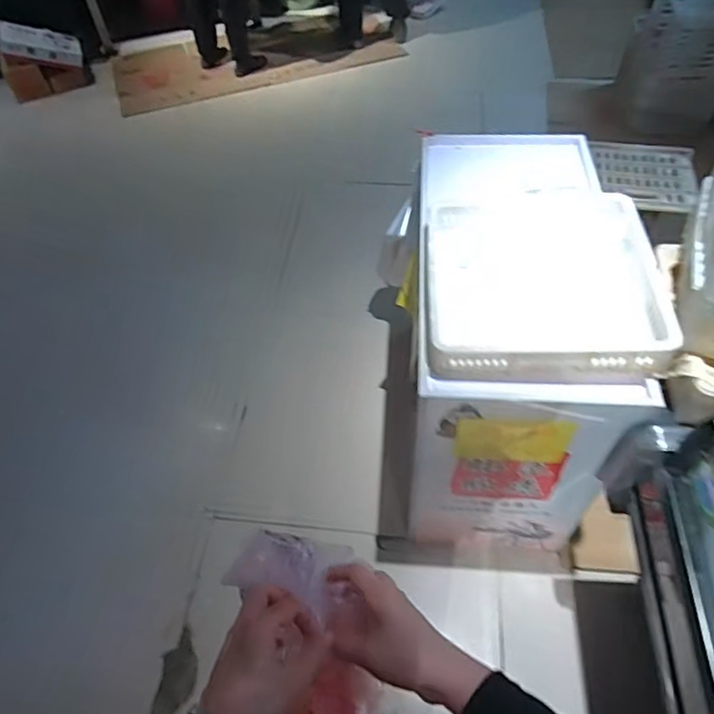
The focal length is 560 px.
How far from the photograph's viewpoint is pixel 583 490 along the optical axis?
1.237m

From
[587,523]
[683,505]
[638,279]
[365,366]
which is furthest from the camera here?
[365,366]

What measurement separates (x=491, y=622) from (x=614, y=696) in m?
0.294

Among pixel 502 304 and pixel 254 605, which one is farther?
pixel 502 304

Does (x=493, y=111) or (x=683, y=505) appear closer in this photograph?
(x=683, y=505)

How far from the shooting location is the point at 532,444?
40.84 inches

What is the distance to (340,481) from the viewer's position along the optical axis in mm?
1644

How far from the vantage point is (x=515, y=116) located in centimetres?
261.0

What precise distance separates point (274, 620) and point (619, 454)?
78.4 cm

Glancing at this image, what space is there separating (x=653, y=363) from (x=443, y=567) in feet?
2.678

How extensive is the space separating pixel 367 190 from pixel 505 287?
1.357 meters

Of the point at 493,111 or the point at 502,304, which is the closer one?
the point at 502,304

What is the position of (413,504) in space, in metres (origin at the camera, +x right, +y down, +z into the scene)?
(0.144, 0.377, 1.423)

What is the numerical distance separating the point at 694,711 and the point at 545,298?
67.7 centimetres

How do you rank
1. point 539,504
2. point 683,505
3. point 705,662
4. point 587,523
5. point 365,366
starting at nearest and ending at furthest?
point 705,662
point 683,505
point 539,504
point 587,523
point 365,366

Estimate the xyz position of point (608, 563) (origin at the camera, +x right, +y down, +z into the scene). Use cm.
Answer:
(63.0, 51.8, 140.1)

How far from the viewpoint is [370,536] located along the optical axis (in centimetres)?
154.1

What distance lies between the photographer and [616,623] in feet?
4.327

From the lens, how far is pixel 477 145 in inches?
54.73

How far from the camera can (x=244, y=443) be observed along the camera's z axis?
172.1 centimetres

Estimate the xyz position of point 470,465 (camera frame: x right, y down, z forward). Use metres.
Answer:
(0.229, 0.218, 1.130)

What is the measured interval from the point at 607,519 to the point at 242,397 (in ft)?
3.667

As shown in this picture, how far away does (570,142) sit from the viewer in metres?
1.371
